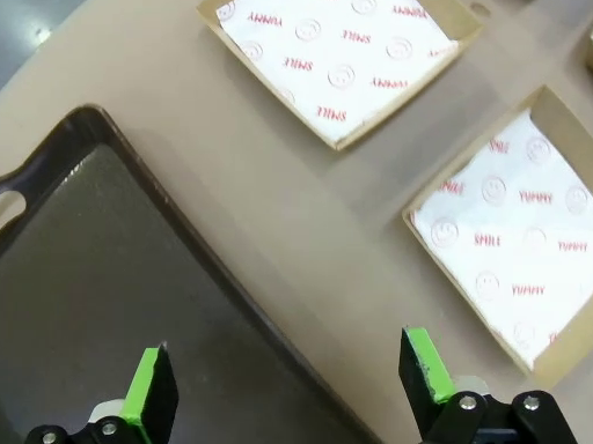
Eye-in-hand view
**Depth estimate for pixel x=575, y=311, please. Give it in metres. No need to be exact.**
0.24m.

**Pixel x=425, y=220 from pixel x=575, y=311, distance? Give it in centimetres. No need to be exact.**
About 13cm apart.

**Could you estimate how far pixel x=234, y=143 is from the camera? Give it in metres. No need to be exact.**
It's 0.27m away.

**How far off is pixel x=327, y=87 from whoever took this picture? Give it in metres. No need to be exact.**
0.27m, roughly.

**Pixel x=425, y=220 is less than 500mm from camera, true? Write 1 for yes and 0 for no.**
1

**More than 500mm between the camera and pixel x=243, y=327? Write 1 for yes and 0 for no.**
0

